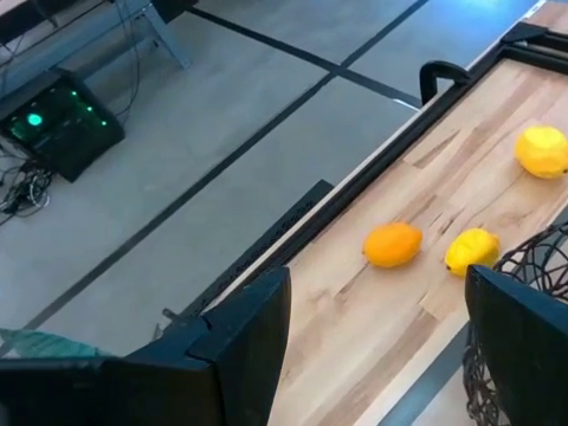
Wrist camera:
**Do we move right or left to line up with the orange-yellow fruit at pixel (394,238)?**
right

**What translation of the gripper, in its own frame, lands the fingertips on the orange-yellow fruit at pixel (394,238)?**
right 5.6 centimetres; down 14.0 centimetres; forward 36.3 centimetres

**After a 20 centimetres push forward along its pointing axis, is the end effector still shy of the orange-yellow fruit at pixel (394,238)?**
yep

